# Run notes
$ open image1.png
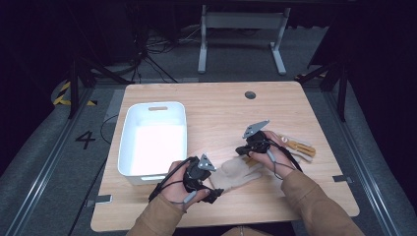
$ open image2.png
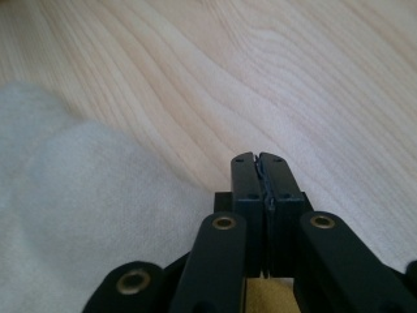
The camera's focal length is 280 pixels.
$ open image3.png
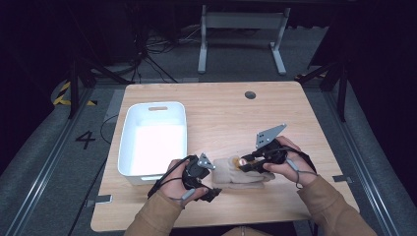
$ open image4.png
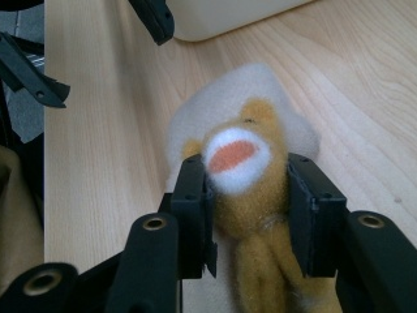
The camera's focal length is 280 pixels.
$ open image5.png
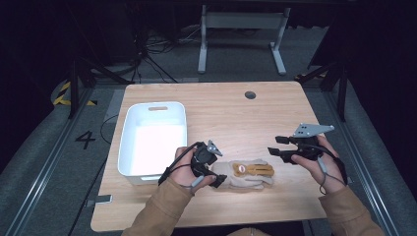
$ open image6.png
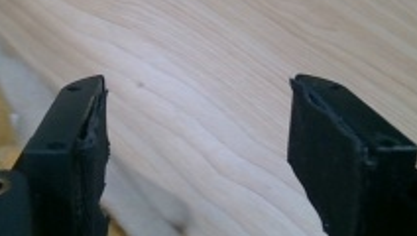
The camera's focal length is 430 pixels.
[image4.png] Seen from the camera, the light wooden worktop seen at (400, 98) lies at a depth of 196 mm.
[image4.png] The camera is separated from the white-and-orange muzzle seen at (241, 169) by 83 mm.
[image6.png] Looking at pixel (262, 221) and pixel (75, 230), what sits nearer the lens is pixel (75, 230).
